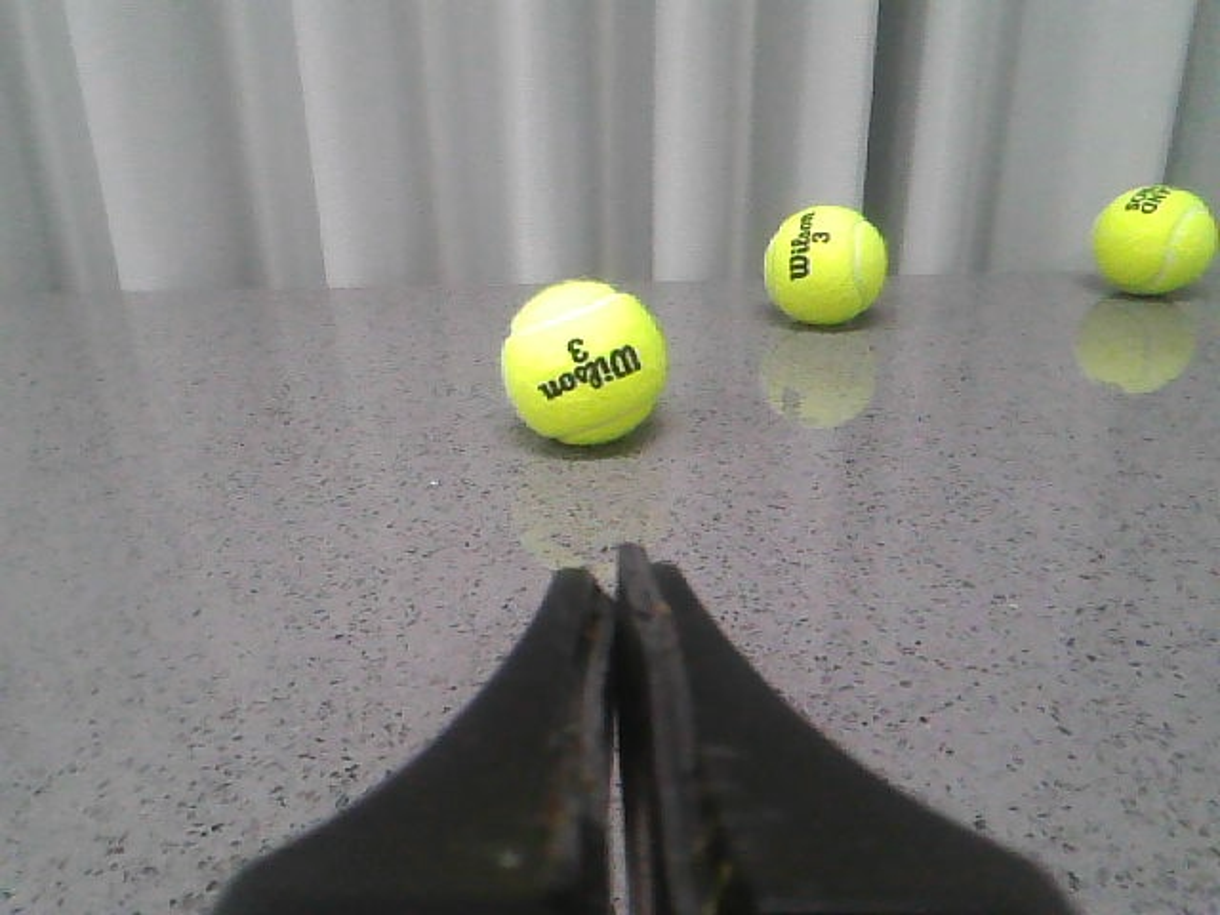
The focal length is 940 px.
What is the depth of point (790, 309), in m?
0.505
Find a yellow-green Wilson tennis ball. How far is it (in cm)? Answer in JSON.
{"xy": [586, 361], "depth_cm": 33.8}
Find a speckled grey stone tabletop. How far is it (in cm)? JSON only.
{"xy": [269, 574], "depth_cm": 28.9}
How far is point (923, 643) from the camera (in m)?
0.252
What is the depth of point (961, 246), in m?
0.640
